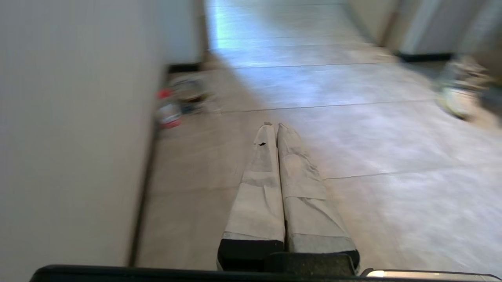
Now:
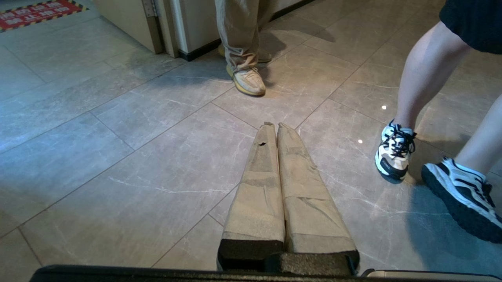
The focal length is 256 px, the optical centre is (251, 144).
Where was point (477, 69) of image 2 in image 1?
out of view
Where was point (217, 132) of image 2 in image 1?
[302, 118]
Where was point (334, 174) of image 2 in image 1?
[414, 182]
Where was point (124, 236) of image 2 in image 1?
[211, 185]
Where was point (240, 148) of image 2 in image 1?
[321, 137]
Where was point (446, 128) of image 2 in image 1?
out of view
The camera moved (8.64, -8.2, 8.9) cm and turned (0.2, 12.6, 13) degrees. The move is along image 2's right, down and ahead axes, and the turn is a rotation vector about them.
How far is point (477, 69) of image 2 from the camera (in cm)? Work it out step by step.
In image 1: out of view, so can't triangulate
Depth by eye ≈ 152.8 cm
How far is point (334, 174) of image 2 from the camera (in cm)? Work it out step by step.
In image 1: (414, 182)
Lens distortion: small
Corrected for the turn = (414, 182) rotated by (-0.2, -12.6, -13) degrees = (348, 151)
Disparity in y = 151 - 174 = -23 px
Pixels from centre = 151 - 144 = 7 px
Depth = (focal length * move down - pixels from centre * move ahead) / disparity = (256 * (-8.2) - 7 * 8.9) / (-23) = (-2099.2 - 62.3) / (-23) = -2161.5 / (-23) = 94.0 cm
